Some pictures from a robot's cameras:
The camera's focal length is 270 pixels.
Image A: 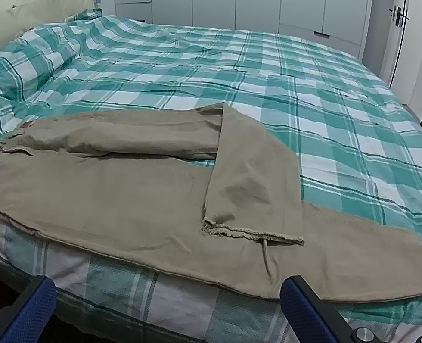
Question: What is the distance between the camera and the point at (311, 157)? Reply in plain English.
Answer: The depth is 53.5 cm.

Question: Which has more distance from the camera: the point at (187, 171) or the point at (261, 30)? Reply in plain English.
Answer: It's the point at (261, 30).

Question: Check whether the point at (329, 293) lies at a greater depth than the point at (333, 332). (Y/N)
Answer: Y

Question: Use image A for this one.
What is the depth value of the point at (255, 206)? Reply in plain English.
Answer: The camera is 38.1 cm from the point at (255, 206).

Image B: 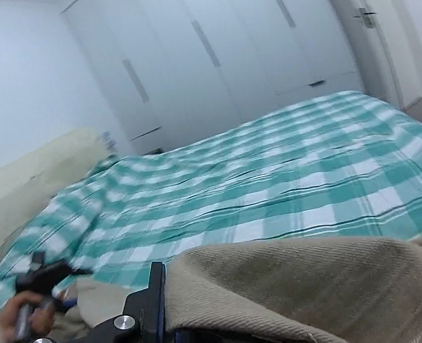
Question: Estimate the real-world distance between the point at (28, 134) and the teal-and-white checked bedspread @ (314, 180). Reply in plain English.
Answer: The distance is about 182.2 cm.

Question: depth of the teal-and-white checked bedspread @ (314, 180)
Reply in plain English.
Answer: Approximately 74.8 cm.

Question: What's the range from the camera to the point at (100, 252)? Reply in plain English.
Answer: Its depth is about 92.1 cm.

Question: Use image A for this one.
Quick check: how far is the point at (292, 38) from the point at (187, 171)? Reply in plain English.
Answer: Best guess: 149.0 cm.

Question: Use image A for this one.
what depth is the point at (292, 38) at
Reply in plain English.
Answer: 152.2 cm or so.

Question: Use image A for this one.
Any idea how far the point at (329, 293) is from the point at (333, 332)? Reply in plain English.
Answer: Roughly 23.0 cm.

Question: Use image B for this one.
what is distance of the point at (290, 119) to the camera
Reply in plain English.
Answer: 144.5 cm.

